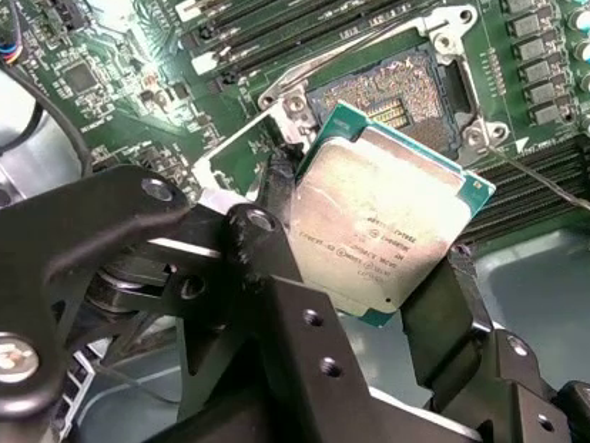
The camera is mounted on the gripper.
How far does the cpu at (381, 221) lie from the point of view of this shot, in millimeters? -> Depth: 141 mm.
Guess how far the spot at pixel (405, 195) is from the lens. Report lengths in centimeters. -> It's 13.9 cm away.
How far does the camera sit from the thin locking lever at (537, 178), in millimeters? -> About 273 mm.
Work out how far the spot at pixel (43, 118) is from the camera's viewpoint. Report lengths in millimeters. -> The depth is 289 mm.
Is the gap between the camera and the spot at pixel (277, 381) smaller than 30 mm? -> nope
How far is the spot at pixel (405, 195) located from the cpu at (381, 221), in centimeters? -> The distance is about 0.9 cm.
